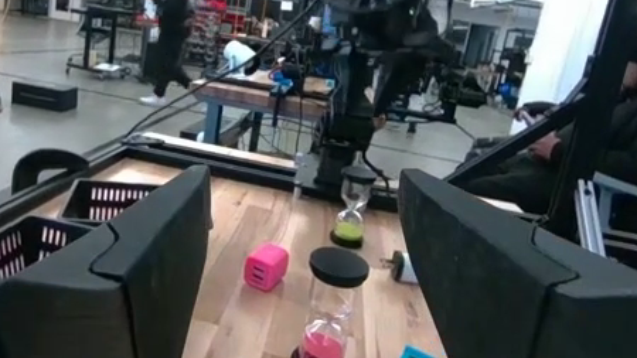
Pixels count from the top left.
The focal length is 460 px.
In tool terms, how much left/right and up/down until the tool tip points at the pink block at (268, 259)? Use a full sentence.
To aim the arm at the pink block at (268, 259), jog it 0 in left and 10 in down.

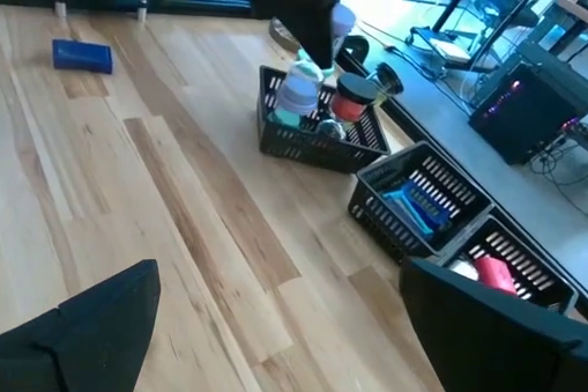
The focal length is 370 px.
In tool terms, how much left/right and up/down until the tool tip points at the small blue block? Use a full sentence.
To aim the arm at the small blue block, jog it 8 in left and 3 in up.

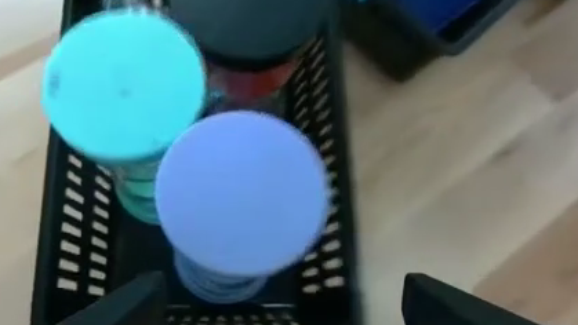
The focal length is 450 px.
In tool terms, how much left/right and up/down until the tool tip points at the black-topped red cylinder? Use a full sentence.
To aim the arm at the black-topped red cylinder, jog it 0 in left and 3 in up.

